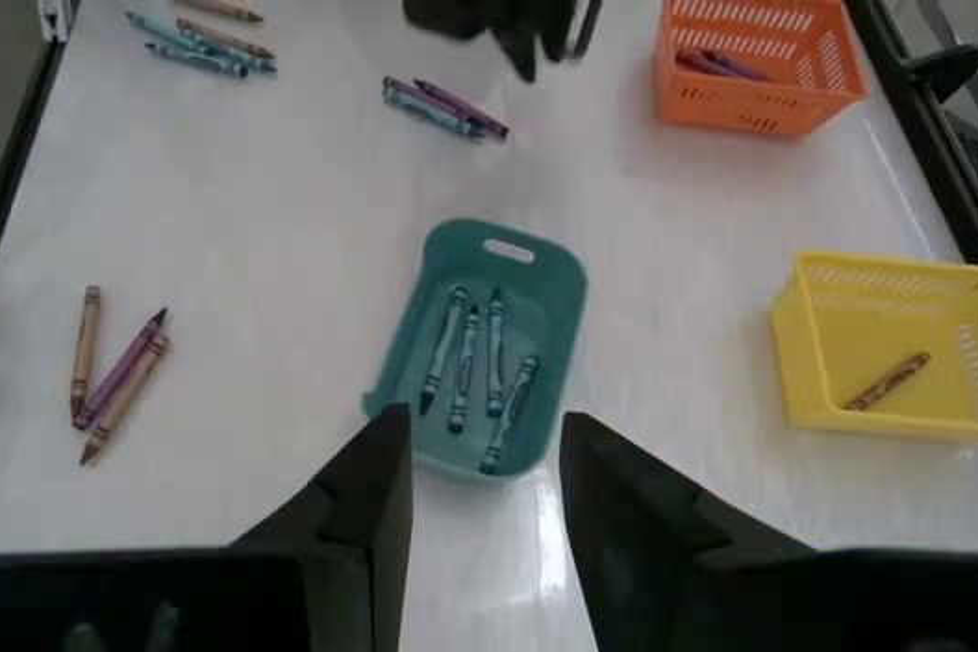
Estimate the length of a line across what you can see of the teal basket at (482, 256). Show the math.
Real span ~ 15.8 cm
Edges: (441, 467), (519, 231)
Span in the image = sqrt((519 - 441)**2 + (467 - 231)**2) = 249 px
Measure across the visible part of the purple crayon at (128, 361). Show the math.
Real span ~ 8.8 cm
Edges: (78, 427), (165, 314)
Span in the image = sqrt((165 - 78)**2 + (427 - 314)**2) = 143 px
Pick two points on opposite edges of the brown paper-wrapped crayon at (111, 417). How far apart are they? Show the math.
Real span ~ 9.2 cm
Edges: (83, 463), (164, 335)
Span in the image = sqrt((164 - 83)**2 + (463 - 335)**2) = 151 px
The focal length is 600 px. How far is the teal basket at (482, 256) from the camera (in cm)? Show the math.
Depth = focal length * real span / span in the image = 600 * 15.8 / 249 = 38.1 cm
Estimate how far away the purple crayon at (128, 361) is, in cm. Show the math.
Depth = focal length * real span / span in the image = 600 * 8.8 / 143 = 36.9 cm
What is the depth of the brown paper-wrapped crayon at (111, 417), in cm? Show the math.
Depth = focal length * real span / span in the image = 600 * 9.2 / 151 = 36.6 cm
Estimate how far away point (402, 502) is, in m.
0.087
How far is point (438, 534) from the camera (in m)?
0.356
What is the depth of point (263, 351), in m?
0.400
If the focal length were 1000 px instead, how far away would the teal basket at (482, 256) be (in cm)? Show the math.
Depth = focal length * real span / span in the image = 1000 * 15.8 / 249 = 63.5 cm
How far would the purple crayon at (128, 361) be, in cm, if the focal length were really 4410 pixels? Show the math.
Depth = focal length * real span / span in the image = 4410 * 8.8 / 143 = 271.4 cm
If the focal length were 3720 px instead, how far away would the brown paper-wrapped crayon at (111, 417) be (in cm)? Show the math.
Depth = focal length * real span / span in the image = 3720 * 9.2 / 151 = 226.6 cm
